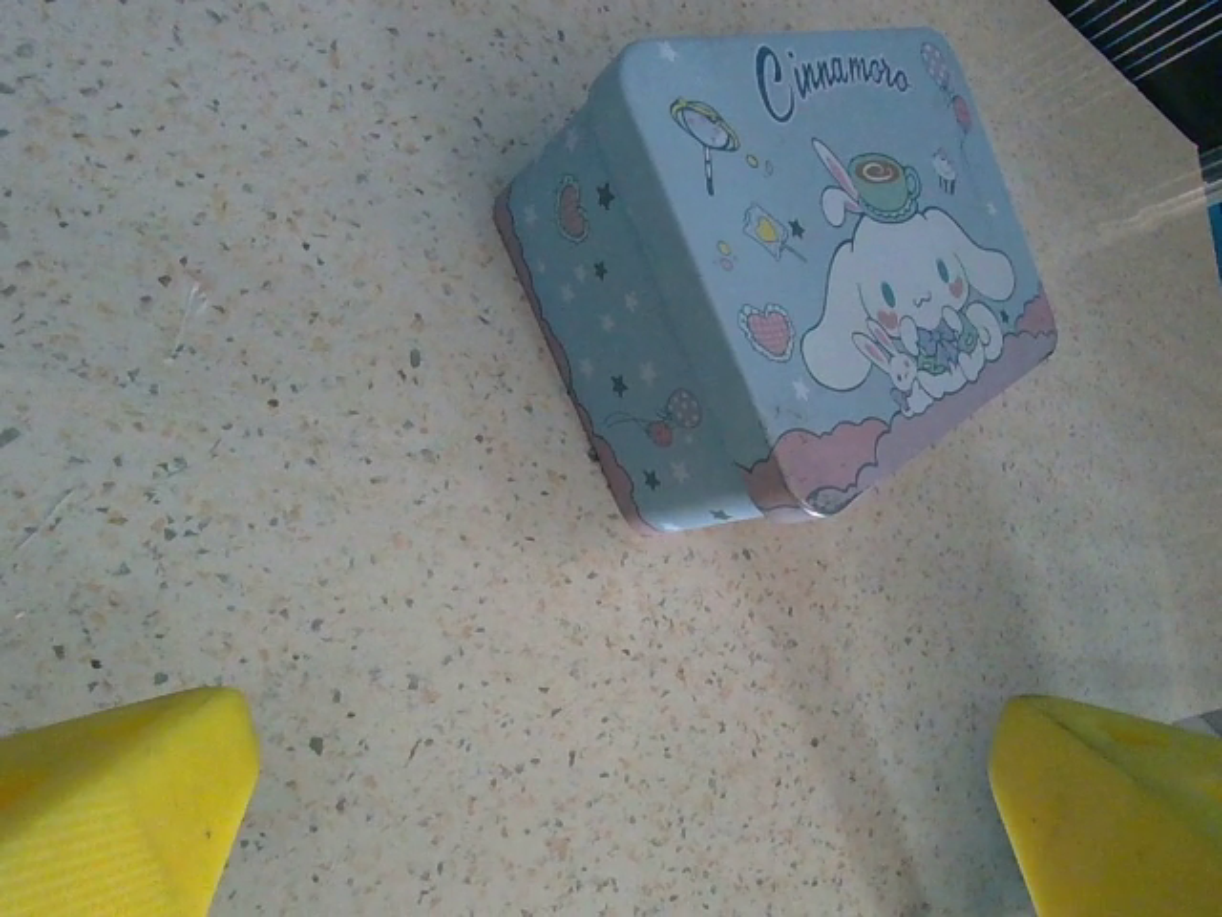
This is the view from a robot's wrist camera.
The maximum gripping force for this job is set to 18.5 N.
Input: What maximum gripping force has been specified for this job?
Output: The maximum gripping force specified is 18.5 N.
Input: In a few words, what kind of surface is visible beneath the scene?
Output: A pale, speckled surface
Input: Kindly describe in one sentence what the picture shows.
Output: A light blue box decorated with a white, long-eared cartoon character rests on a speckled, cream-coloured surface, with two yellow gripper fingers visible at the lower corners.
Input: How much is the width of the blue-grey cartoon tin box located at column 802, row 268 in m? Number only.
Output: 0.126
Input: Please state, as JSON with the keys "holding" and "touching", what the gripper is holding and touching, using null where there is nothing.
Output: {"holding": null, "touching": null}
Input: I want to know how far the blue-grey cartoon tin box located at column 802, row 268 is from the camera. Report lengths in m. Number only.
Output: 0.201
